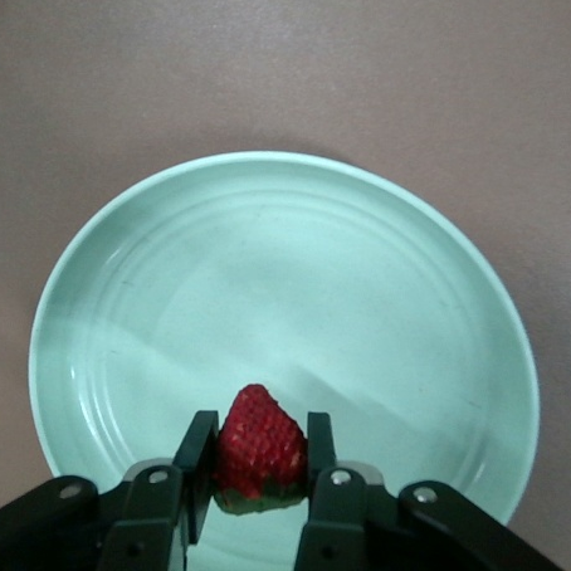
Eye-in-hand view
Operator: Give an estimate of the overall length of the red strawberry. In cm, please. Answer in JSON.
Robot: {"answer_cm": 3.7}
Operator: the red strawberry how wide
In cm, please. Answer in JSON.
Robot: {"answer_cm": 2.6}
Operator: Let me check the distance from the pale mint-green plate @ (294, 274) to the red strawberry @ (260, 448). In cm, please. Answer in JSON.
Robot: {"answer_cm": 7.9}
